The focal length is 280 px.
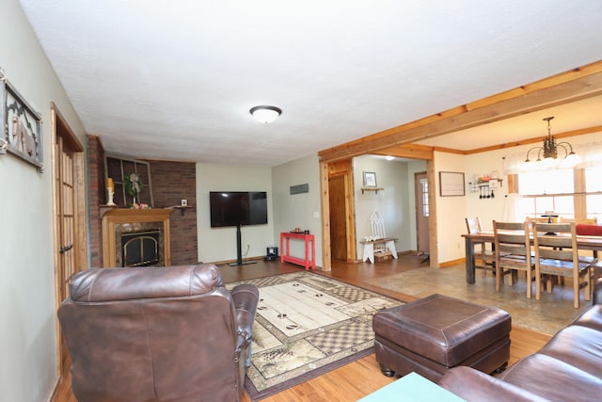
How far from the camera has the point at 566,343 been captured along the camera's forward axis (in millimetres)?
1441

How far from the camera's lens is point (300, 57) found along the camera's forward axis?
79.8 inches

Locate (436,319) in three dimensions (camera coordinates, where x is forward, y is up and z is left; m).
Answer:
(1.88, -0.79, -0.91)

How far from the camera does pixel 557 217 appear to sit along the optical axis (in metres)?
4.21

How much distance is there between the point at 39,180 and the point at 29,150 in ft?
0.92

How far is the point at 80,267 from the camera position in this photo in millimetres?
3154

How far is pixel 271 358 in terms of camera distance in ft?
7.43

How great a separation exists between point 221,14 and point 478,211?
6056mm

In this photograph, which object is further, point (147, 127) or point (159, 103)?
point (147, 127)

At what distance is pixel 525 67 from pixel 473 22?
0.95 m

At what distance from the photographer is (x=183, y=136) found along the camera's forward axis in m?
4.11

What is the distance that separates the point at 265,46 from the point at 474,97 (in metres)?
2.22

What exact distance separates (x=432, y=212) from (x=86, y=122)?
5.62m

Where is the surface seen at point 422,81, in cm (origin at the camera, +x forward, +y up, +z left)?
(247, 105, -107)

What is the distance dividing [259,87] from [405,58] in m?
1.22

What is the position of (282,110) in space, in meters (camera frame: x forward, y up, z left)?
(3.10, 0.99, 0.20)

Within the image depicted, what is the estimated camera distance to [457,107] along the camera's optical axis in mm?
3209

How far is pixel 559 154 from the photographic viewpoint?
4773mm

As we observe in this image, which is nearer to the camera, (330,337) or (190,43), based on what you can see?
(190,43)

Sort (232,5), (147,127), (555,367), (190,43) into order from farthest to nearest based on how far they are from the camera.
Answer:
(147,127), (190,43), (232,5), (555,367)

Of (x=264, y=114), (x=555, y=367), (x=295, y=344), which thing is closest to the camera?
(x=555, y=367)

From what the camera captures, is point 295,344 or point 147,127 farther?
point 147,127

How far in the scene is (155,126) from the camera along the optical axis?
141 inches
